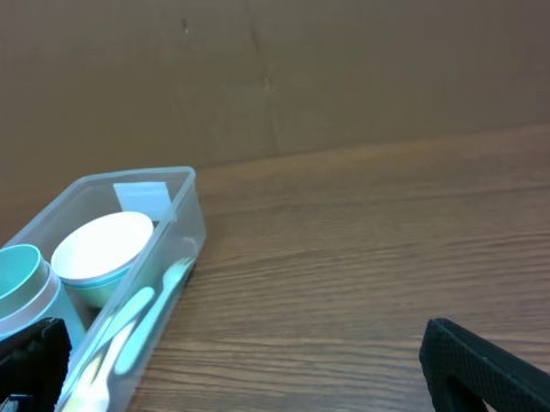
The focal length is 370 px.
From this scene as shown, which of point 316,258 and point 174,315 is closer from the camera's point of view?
point 174,315

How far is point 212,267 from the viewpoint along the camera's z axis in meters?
0.45

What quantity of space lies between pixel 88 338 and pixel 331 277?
0.24m

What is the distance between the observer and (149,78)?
598 millimetres

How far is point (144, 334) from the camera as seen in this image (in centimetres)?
33.2

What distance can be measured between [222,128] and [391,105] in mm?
276

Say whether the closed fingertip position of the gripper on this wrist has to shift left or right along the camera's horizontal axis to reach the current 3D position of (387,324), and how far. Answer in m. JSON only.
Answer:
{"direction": "right", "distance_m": 0.110}

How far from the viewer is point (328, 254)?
0.43 m

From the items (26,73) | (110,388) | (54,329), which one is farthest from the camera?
(26,73)

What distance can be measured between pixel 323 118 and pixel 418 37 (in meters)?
0.17

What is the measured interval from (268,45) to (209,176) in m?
0.23

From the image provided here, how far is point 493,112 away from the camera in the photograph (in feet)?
1.94

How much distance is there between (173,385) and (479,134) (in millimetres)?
552

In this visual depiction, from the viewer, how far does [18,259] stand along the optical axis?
0.33 m

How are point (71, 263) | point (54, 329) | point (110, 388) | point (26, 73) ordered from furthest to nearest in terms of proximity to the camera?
point (26, 73), point (71, 263), point (110, 388), point (54, 329)

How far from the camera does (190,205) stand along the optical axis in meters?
0.43

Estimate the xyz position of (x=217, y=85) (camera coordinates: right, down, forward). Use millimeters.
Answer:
(-95, -197, 599)

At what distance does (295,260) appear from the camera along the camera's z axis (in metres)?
0.43

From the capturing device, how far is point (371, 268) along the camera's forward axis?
1.323 feet

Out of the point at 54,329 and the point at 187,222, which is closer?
the point at 54,329

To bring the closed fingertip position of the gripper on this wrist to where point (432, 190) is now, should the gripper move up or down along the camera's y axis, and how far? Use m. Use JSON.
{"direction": "up", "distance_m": 0.054}

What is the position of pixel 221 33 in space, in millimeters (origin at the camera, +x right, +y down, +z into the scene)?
(-81, -260, 552)

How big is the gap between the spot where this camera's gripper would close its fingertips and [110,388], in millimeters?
253

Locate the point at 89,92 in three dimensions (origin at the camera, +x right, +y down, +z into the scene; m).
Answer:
(-0.323, -0.200, 0.619)

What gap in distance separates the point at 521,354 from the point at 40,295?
392 millimetres

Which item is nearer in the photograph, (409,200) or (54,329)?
(54,329)

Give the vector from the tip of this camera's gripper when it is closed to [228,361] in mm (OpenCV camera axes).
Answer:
(-34, 108, 243)
